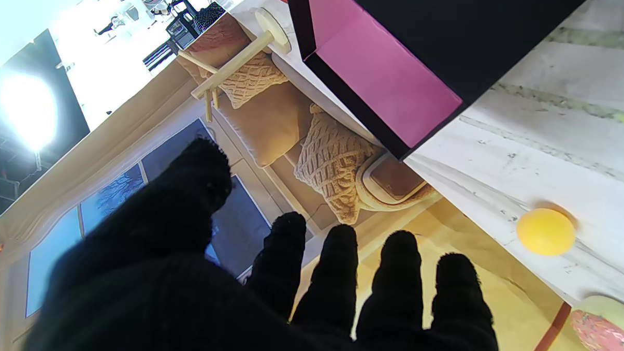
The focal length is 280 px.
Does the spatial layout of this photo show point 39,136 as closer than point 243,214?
No

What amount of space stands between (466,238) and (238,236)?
1.446 feet

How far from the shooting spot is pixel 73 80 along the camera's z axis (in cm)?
300.1

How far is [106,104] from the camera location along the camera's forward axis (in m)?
2.928

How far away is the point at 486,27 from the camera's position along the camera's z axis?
0.117 meters

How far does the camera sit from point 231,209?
64.3cm

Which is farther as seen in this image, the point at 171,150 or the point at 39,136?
the point at 39,136

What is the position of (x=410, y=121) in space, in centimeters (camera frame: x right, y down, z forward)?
(8.1, -4.4, 23.4)

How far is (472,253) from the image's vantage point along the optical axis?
1.565 ft

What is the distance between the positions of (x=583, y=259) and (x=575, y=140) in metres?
0.156

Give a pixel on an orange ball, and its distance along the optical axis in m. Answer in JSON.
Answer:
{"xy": [545, 231], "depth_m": 0.241}

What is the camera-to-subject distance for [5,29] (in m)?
0.856

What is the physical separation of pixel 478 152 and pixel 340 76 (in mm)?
154

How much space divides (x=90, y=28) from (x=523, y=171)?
4033 mm

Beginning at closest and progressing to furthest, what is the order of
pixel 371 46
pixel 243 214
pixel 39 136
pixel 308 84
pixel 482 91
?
pixel 482 91 < pixel 371 46 < pixel 243 214 < pixel 308 84 < pixel 39 136

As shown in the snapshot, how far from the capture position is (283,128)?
2.351 ft

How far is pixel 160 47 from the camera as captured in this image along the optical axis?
297.3 centimetres

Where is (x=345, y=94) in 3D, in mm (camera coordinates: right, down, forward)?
(29, -71, 250)
